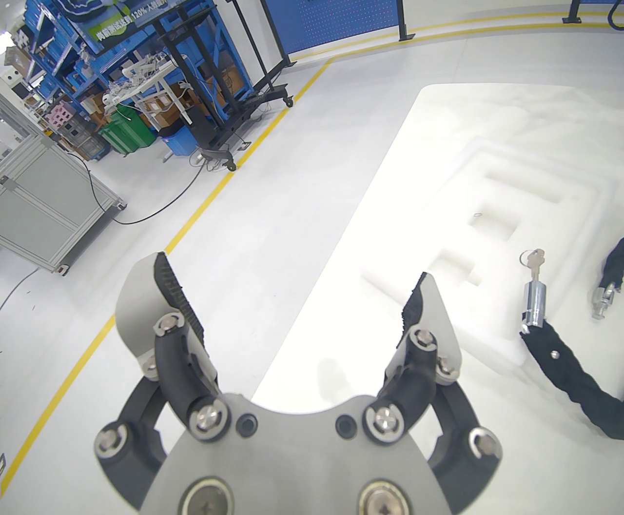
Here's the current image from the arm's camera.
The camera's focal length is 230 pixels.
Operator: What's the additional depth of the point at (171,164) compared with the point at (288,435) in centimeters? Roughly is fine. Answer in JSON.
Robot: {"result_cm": 247}
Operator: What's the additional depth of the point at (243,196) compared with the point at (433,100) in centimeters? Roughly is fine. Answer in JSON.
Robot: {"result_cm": 112}
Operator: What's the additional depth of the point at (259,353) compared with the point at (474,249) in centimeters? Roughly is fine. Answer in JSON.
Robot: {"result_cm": 67}
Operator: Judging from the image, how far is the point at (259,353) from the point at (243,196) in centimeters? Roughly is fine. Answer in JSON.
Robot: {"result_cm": 112}
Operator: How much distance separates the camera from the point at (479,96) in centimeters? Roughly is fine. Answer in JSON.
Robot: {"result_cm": 48}
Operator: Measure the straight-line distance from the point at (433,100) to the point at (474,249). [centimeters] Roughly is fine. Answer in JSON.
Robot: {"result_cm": 45}
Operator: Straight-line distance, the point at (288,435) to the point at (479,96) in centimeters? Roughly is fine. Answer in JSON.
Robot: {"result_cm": 72}
